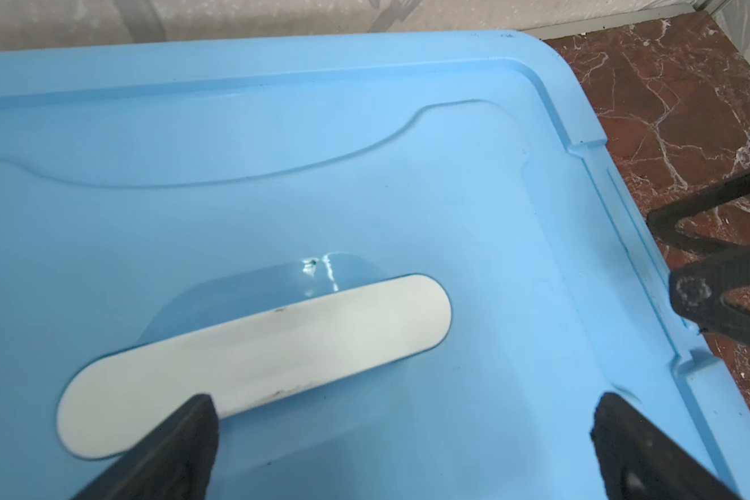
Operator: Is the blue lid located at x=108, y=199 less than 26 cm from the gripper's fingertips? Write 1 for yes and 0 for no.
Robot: 1
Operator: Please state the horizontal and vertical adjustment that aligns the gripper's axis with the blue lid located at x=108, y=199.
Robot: 9.7 cm to the left, 3.1 cm up
